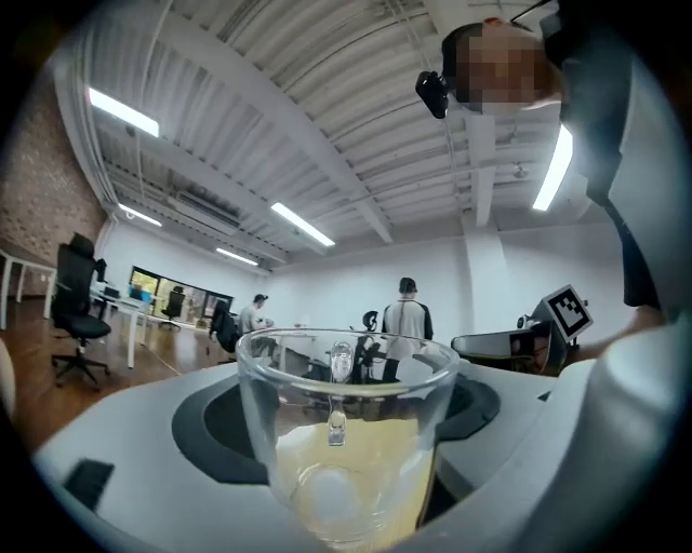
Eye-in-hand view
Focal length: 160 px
What distance separates the surface at (347, 292) from the camera?
=> 3.38 m.
Camera distance of the surface at (237, 151)?
=> 1.67 m.
Need depth of the surface at (376, 189) from the camera.
=> 2.25 m.
From the camera's point of view, how much farther is the surface at (223, 265) than the surface at (311, 210)?
=> 1.58 m.
Estimate the camera's range to the surface at (245, 172).
=> 2.04 m.
Depth reading at the surface at (428, 238)?
=> 2.64 m.
